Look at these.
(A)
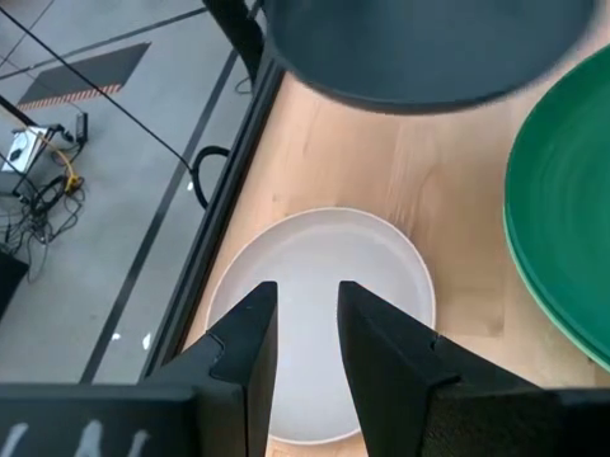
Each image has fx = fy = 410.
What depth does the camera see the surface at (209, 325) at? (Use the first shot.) 36 cm
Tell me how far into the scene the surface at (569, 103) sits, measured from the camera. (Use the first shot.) 29 cm
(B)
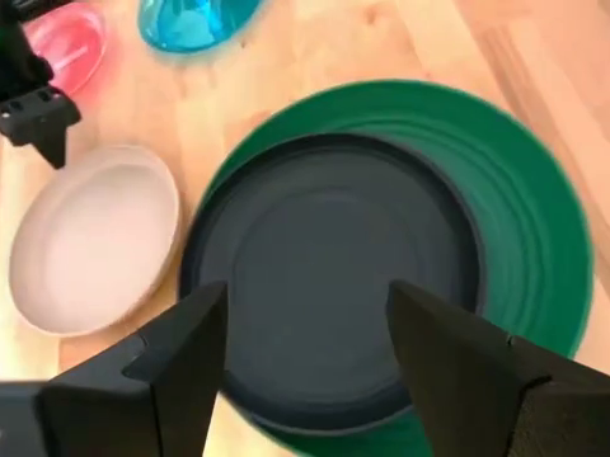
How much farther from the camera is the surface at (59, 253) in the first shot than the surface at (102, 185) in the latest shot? 165 cm
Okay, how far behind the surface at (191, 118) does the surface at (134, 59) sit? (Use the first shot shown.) 68 cm
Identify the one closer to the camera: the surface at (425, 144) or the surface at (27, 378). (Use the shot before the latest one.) the surface at (425, 144)
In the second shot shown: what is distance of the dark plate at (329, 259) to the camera 29 cm
